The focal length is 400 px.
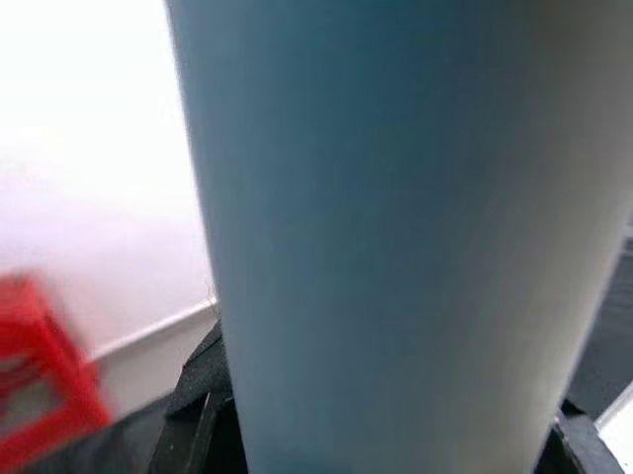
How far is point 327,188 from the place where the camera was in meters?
0.043

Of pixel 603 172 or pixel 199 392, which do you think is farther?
pixel 199 392

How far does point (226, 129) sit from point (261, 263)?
1.7cm

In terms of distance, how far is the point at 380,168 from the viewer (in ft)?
0.133

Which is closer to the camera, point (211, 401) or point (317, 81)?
point (317, 81)

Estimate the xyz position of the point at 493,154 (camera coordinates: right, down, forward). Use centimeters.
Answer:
(1.7, -0.8, 4.0)

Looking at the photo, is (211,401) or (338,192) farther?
(211,401)

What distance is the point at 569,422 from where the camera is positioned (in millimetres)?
64

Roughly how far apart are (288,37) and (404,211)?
21 millimetres

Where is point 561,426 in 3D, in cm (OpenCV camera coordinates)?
(3.9, 3.1, 6.3)

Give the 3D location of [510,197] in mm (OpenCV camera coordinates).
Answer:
(20, -4, 41)

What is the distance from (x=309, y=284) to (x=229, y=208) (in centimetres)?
1.4

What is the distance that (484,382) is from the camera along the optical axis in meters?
0.052

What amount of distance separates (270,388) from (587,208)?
48mm

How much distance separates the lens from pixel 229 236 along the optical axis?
5.3cm

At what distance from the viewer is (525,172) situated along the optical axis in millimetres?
41

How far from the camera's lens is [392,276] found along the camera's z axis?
0.148 ft

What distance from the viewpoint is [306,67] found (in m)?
0.039

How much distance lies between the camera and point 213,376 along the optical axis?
0.069m

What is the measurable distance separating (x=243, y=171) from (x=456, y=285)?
0.091 feet
